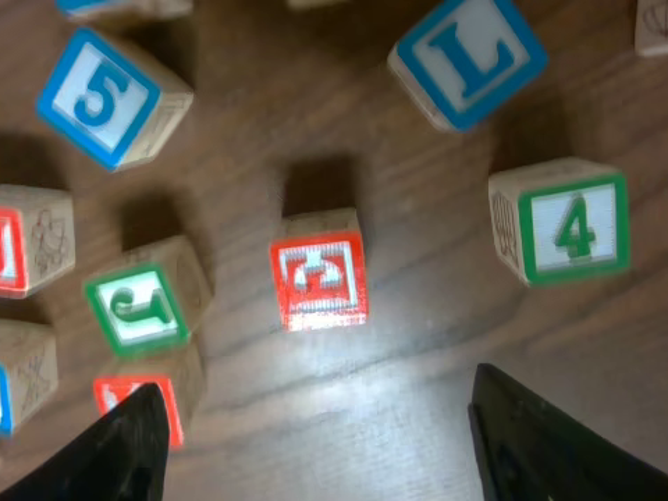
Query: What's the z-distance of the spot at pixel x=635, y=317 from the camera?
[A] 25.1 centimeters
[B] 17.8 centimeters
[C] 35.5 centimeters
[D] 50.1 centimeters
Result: [B]
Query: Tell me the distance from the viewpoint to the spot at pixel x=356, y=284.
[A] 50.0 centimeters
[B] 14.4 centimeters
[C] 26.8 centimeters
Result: [B]
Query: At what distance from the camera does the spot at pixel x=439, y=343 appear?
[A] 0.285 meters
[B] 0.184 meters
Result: [B]
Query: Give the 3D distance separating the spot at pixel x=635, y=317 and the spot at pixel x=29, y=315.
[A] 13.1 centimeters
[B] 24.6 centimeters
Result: [B]
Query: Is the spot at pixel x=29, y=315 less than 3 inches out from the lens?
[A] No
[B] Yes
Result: [A]
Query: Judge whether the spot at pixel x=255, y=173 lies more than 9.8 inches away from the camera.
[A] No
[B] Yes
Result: [A]
